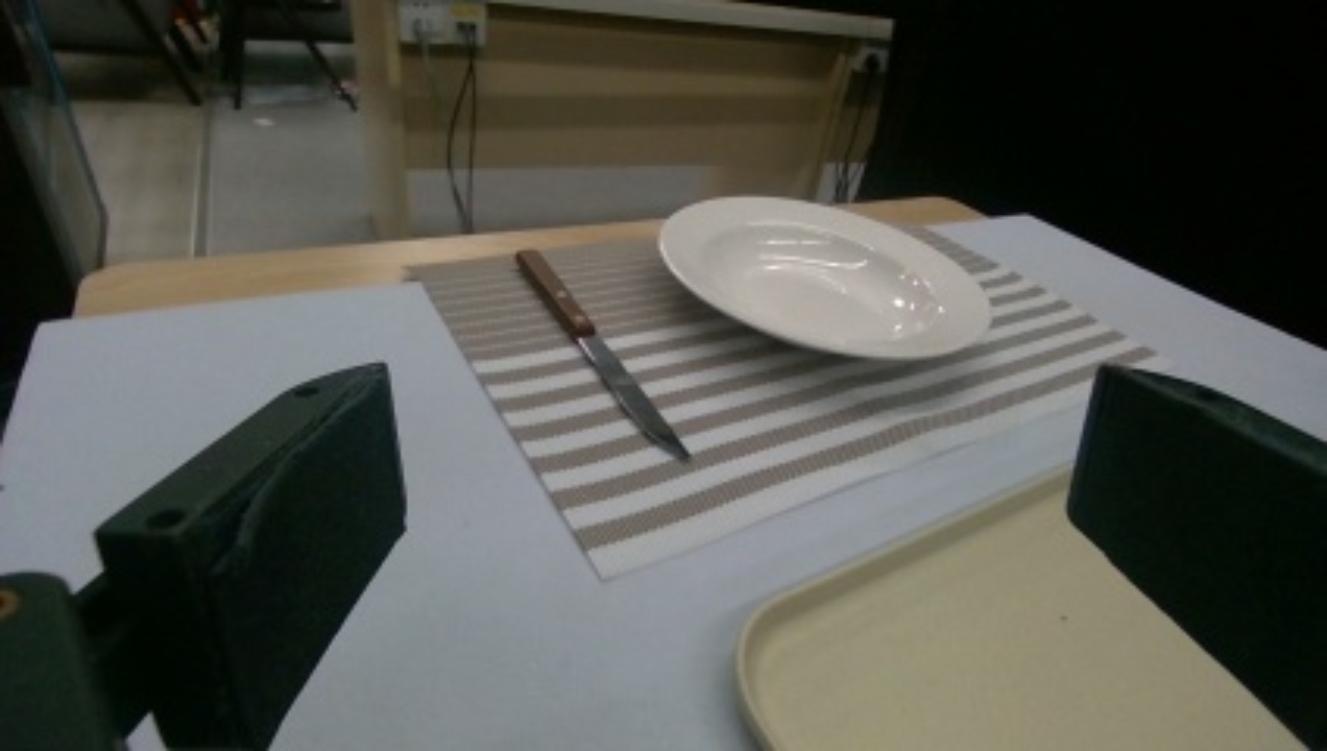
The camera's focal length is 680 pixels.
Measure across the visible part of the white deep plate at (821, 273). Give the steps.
Real size ≈ 20.8 cm
Opposite edges: (663, 232), (988, 324)
Size in pixels = √((988 - 663)² + (324 - 232)²) = 338 px
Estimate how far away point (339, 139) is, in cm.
252.8
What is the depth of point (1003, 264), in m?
0.585
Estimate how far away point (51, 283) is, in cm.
114.6
